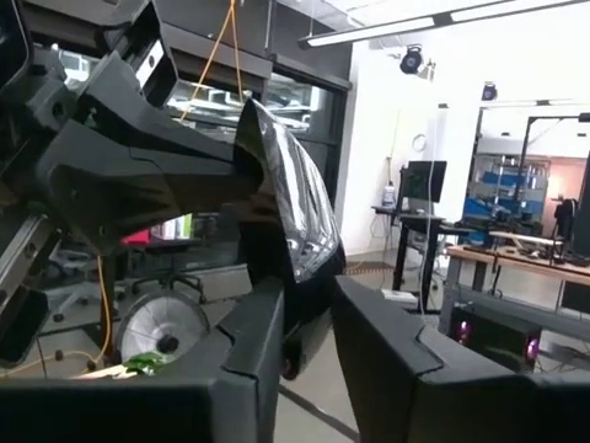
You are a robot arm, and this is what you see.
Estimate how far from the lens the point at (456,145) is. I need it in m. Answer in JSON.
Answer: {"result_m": 5.241}
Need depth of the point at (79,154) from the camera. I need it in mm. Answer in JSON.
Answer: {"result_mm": 147}
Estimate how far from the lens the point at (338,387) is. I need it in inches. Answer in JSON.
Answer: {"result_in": 96.9}
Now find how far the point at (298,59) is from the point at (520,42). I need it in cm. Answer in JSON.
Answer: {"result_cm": 268.0}
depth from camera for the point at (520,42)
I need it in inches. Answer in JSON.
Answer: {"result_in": 191.8}
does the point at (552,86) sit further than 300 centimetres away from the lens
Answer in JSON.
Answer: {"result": true}
